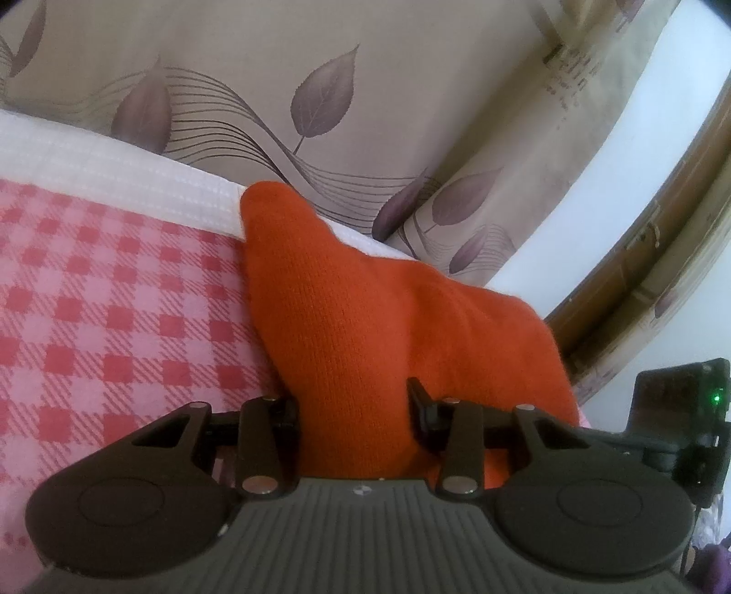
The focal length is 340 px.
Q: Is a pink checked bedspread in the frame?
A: yes
